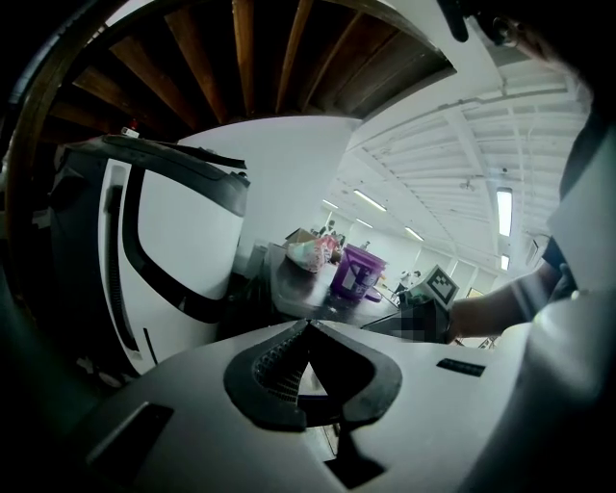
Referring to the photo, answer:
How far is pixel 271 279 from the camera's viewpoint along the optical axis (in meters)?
0.376

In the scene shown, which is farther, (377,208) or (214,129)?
(377,208)

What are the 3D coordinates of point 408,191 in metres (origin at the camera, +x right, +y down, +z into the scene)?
(2.189, -1.220, 2.630)

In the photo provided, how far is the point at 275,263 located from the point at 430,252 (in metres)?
6.524

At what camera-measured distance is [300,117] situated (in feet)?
4.156

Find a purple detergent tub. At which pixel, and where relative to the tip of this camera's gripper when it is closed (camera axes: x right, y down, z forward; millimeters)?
[356, 274], offset (159, 36, 355)

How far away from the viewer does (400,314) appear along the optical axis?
0.193 metres

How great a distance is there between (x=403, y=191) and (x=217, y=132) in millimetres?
3422

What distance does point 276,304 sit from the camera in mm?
281

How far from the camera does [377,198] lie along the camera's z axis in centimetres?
387.7

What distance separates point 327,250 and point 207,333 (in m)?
0.576

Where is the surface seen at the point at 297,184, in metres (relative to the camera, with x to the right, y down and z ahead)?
(-0.094, -0.706, 1.536)

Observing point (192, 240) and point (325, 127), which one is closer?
point (192, 240)

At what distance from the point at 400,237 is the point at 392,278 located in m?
1.767

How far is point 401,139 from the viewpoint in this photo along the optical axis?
1.476 metres

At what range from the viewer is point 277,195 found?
1506 mm

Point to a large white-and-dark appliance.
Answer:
[165, 251]

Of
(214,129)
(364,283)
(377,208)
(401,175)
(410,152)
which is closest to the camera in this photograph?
(364,283)

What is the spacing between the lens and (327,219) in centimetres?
578.5
